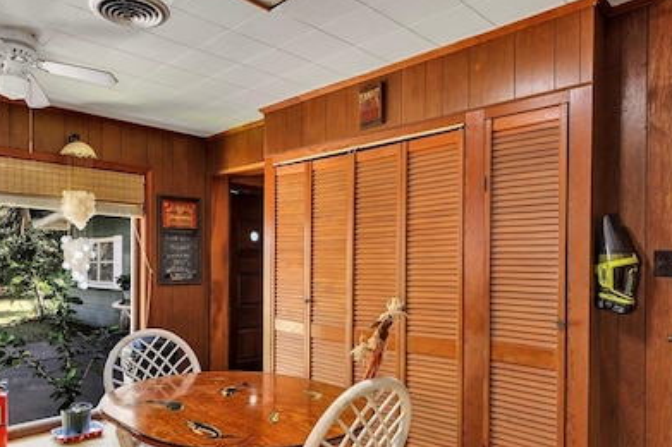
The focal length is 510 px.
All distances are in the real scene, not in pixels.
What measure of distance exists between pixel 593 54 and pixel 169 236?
3.39 m

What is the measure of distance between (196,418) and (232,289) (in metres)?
3.15

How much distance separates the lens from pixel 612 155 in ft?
8.43

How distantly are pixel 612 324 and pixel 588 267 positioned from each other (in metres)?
0.34

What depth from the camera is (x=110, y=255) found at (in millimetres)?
6392

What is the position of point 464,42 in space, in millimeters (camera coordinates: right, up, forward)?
(651, 932, 2826)

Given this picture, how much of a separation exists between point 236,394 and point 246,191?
3.17 meters

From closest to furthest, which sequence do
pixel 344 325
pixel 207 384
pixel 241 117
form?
pixel 207 384 < pixel 344 325 < pixel 241 117

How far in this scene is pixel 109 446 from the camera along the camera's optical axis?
3.35m

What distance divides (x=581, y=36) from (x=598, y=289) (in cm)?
113

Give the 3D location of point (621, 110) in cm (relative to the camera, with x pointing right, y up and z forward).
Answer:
(131, 51, 258)

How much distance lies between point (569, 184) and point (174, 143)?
10.8 feet

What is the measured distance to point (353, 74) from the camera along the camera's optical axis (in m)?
3.28

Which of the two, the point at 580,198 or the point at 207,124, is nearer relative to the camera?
the point at 580,198

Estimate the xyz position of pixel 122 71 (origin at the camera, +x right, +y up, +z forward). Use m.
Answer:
(-1.30, 0.92, 3.05)

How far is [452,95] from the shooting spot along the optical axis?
9.48 ft

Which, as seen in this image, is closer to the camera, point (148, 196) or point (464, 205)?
point (464, 205)

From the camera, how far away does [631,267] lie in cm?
236

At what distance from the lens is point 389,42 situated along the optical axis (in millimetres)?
2819

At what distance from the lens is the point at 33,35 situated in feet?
8.27

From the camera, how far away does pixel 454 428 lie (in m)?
2.77

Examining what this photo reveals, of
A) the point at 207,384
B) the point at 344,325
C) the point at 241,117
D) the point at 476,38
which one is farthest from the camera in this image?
the point at 241,117

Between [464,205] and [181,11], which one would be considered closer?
[181,11]
